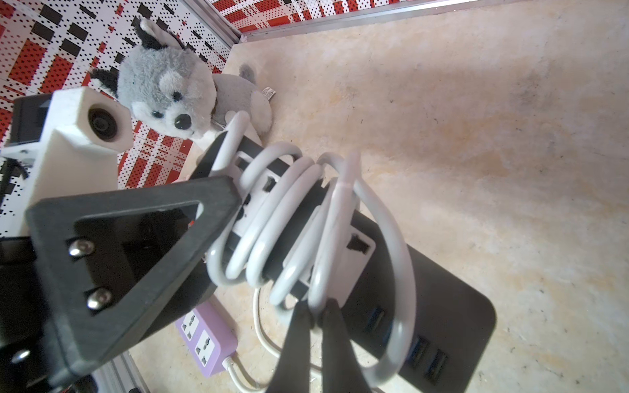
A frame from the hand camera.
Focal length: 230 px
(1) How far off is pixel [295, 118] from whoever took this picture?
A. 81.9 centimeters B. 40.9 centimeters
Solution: B. 40.9 centimeters
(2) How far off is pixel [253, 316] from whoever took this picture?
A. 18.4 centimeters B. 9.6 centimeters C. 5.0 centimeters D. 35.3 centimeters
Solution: D. 35.3 centimeters
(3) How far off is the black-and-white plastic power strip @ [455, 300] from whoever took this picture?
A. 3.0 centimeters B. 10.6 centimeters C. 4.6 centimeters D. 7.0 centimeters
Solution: B. 10.6 centimeters
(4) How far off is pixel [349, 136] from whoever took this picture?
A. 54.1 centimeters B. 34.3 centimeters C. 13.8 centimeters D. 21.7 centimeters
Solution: B. 34.3 centimeters
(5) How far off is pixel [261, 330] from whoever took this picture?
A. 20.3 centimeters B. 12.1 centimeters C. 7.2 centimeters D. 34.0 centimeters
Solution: D. 34.0 centimeters
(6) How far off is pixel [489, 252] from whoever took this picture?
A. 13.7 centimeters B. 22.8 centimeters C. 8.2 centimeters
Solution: B. 22.8 centimeters
